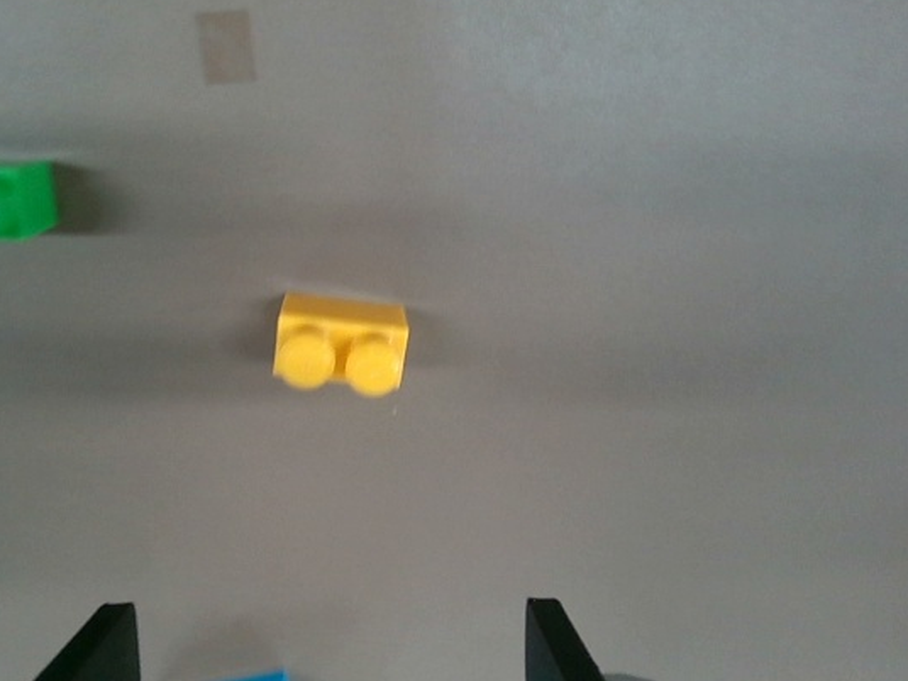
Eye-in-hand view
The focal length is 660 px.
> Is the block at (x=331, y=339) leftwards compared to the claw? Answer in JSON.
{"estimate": true}
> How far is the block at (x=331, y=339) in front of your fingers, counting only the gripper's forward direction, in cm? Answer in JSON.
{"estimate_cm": 15.5}
